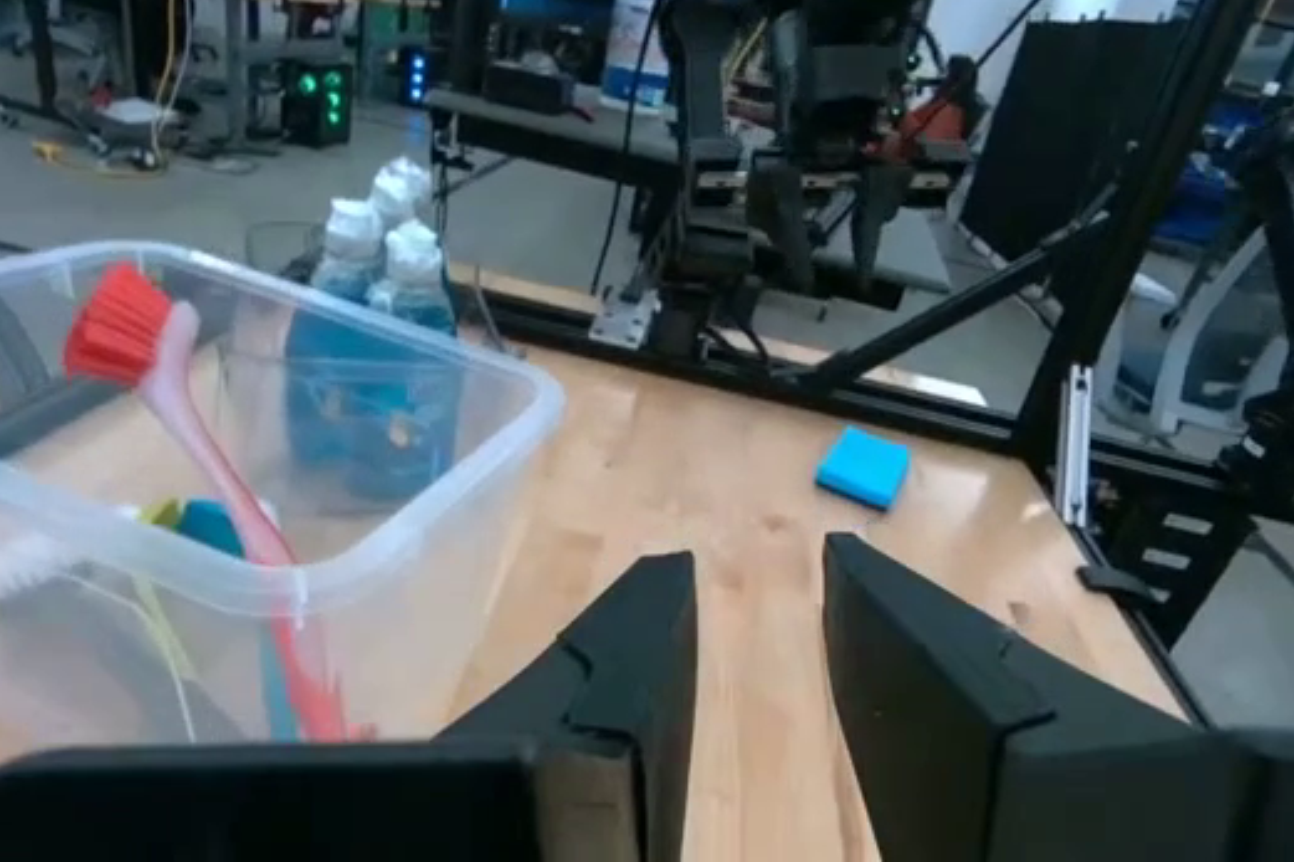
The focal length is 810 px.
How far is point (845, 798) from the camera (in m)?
0.377
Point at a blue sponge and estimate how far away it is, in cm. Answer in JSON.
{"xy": [863, 465], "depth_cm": 66.2}
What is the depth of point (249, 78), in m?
4.373
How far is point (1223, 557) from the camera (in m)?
0.797
